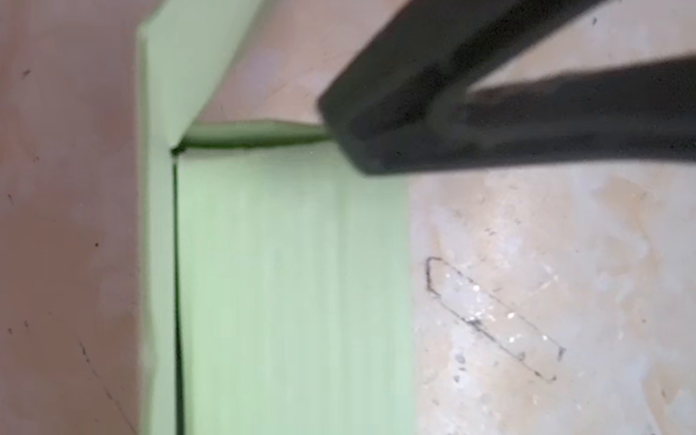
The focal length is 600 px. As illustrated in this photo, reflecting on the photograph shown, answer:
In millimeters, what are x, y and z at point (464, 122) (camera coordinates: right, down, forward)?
(13, -11, 83)

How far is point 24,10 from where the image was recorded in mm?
187

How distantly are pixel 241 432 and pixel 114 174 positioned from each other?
124 mm

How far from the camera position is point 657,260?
0.240 m

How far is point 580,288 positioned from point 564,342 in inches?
0.72

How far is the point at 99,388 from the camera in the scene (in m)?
0.180

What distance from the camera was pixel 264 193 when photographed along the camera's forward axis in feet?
0.317

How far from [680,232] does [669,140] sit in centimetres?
17.6

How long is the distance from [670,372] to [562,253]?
54 millimetres

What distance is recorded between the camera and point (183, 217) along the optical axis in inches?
3.62

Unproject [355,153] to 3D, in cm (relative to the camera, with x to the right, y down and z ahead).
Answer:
(0.0, -0.8, 8.6)

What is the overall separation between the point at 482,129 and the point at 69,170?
0.147 meters

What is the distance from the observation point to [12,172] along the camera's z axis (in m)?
0.180

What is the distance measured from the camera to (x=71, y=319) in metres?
0.180

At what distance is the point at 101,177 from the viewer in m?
0.188

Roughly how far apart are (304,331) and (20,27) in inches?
6.08

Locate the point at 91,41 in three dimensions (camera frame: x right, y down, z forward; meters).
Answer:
(-0.085, -0.054, 0.192)

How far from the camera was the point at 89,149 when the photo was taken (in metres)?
0.188
